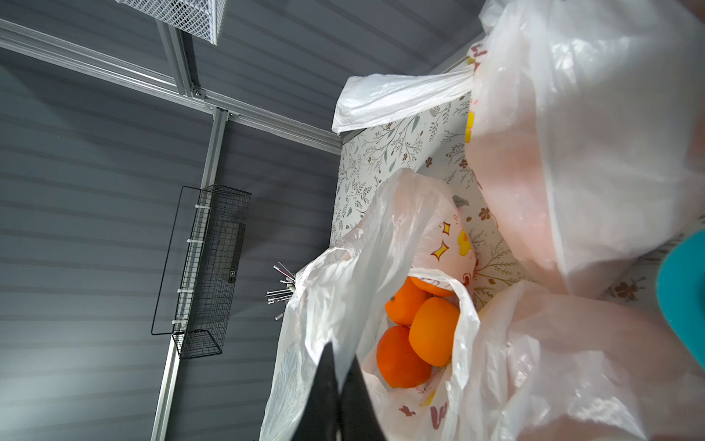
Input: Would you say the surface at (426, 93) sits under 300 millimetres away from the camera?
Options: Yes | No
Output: Yes
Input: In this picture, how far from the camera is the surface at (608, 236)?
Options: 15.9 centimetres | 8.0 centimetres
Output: 15.9 centimetres
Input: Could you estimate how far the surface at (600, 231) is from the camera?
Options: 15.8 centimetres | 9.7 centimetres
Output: 15.8 centimetres
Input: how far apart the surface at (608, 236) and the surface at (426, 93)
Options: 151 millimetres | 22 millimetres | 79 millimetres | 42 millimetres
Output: 151 millimetres
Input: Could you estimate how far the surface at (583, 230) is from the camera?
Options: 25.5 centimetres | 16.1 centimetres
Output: 16.1 centimetres
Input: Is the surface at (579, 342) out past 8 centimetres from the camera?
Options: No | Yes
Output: Yes
